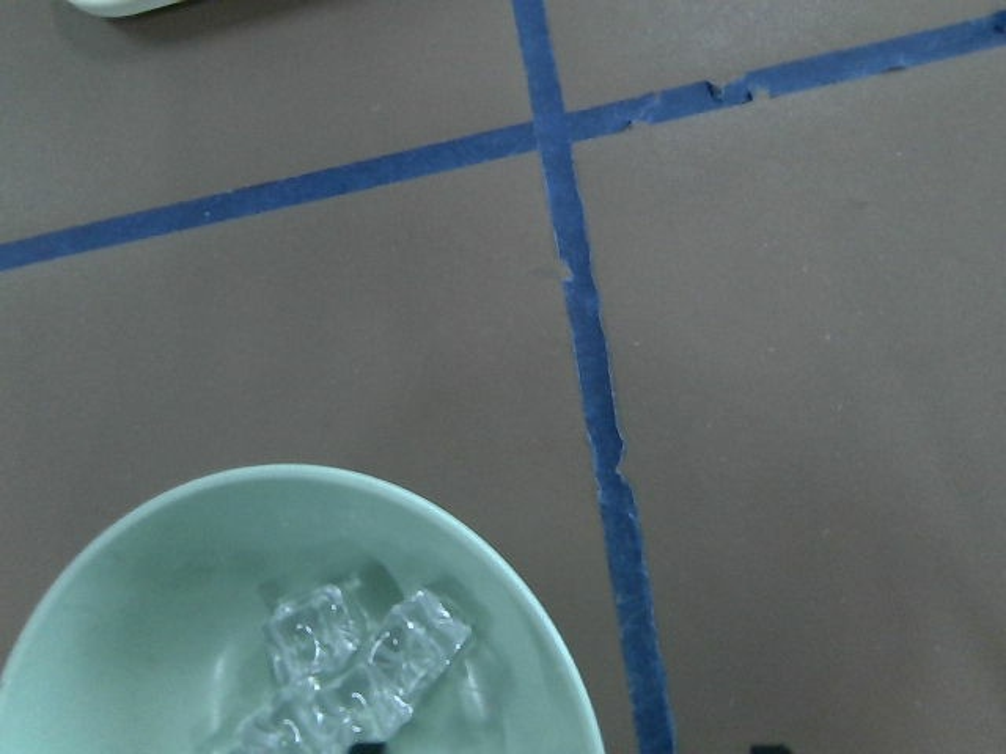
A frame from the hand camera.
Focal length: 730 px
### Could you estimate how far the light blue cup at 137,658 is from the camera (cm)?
18.2cm.

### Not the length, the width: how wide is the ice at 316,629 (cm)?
2.6cm.

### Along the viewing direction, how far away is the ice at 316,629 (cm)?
19.5cm.

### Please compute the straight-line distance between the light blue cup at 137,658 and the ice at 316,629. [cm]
4.4cm.

